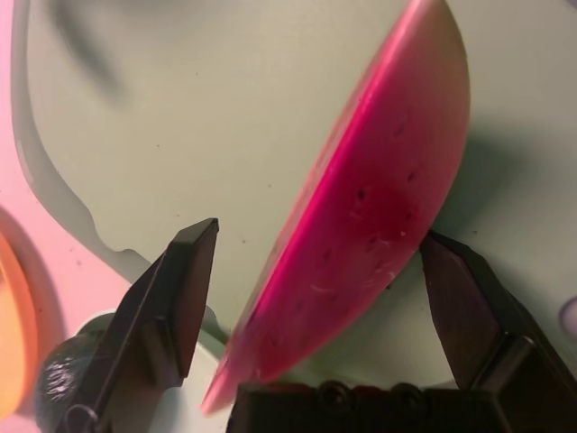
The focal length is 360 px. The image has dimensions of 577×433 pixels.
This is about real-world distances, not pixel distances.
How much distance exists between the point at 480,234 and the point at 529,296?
2.4 cm

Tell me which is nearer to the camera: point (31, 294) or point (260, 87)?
point (260, 87)

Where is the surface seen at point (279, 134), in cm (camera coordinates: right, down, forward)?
(-0.4, -3.5, 14.9)

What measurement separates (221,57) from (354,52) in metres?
0.063

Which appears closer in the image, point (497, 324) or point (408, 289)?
point (497, 324)

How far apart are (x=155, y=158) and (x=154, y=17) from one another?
69 mm

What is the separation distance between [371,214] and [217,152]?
3.81 inches

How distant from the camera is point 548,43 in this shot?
100mm

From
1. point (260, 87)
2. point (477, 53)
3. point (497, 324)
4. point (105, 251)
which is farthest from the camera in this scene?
point (105, 251)

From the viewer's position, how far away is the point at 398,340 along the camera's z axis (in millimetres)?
133

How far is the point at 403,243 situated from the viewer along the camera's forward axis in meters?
0.105

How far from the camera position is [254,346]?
0.103 metres

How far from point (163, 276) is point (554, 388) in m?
0.086

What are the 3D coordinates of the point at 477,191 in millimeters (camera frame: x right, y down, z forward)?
(61, -9, 114)

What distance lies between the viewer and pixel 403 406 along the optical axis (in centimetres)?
5.8

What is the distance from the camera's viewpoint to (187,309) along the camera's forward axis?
3.59 inches

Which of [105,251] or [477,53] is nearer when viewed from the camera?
[477,53]

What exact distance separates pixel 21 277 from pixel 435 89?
30.0cm

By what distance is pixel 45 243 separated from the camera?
10.37 inches

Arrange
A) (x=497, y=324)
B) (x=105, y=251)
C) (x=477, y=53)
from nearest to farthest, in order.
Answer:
(x=497, y=324) < (x=477, y=53) < (x=105, y=251)

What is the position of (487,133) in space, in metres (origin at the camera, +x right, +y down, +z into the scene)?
(0.062, -0.027, 0.110)

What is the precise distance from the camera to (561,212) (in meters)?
0.104

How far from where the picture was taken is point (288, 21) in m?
0.140
